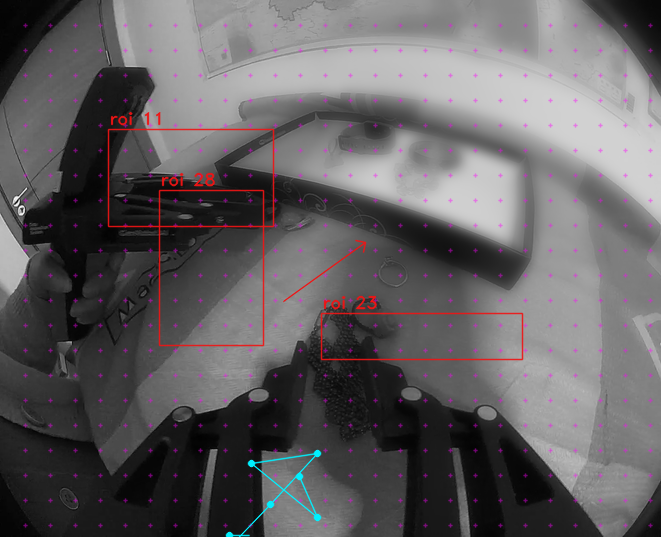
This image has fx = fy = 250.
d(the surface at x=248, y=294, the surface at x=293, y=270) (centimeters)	3
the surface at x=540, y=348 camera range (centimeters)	11
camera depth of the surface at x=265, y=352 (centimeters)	13
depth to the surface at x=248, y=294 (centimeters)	16
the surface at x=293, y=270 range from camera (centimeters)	17
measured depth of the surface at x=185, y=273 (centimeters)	18
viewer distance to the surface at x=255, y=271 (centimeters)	17
